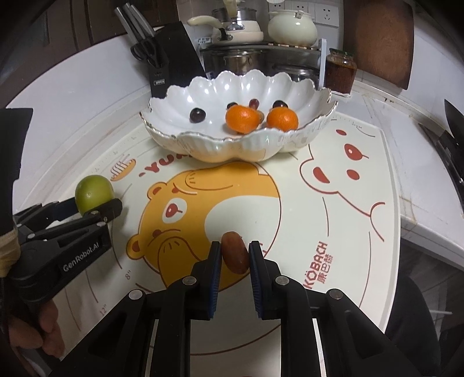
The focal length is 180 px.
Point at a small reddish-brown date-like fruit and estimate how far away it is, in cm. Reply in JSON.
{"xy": [234, 251], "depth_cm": 11.0}
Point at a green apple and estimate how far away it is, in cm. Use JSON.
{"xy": [94, 190], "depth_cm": 13.3}
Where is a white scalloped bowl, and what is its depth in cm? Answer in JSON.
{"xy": [208, 140], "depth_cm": 14.6}
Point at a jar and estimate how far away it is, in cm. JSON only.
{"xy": [340, 65], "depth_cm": 33.5}
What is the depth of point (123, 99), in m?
0.359
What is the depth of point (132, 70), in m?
0.334
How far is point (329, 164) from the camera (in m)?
0.210
